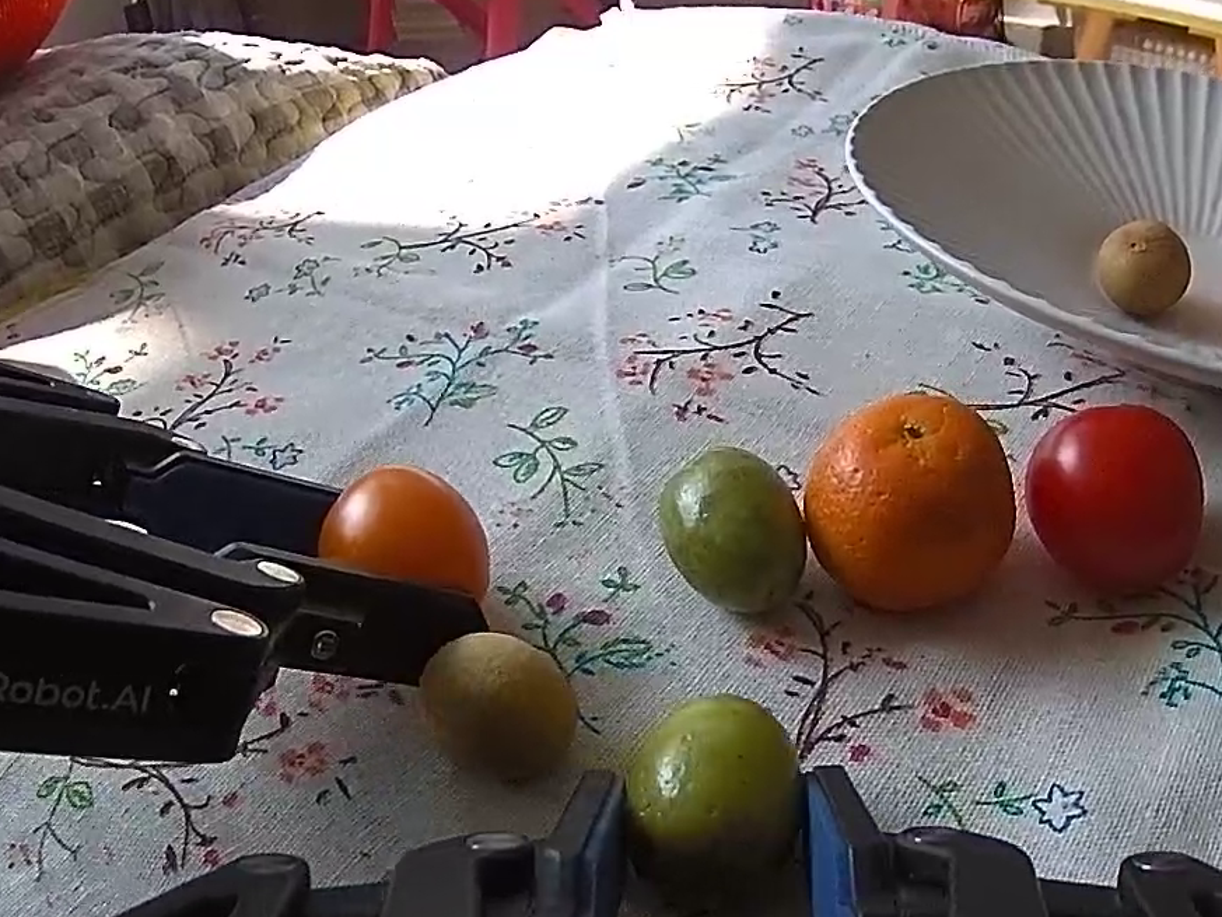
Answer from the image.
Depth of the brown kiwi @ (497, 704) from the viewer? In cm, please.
16.7 cm
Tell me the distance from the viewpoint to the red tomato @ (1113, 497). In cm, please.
18.7 cm
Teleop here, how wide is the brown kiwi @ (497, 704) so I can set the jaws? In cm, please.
2.4 cm
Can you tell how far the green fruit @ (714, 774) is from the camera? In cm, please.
13.2 cm
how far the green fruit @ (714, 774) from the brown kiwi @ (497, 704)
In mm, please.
50 mm
